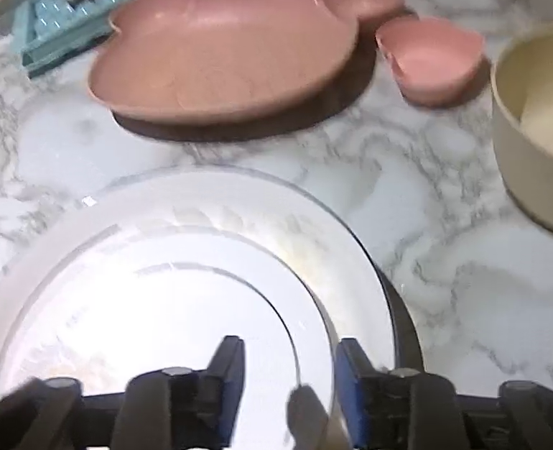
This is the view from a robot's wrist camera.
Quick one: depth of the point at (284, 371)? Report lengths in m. around 0.219 m
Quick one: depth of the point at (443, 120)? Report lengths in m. around 0.307 m
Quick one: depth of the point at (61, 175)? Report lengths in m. around 0.358 m
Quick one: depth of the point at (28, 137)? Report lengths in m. around 0.402 m
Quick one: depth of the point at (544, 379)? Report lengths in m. around 0.202 m
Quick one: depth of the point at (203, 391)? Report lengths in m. around 0.102 m
